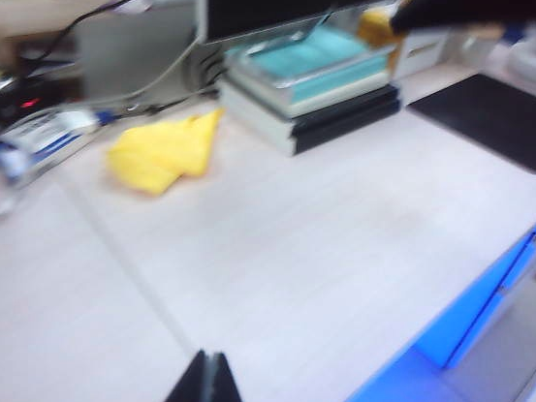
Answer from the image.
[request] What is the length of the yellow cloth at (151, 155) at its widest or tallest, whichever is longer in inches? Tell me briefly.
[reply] Roughly 6.1 inches at its longest.
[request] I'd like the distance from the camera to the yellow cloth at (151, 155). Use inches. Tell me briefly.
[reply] It's about 24.8 inches away.
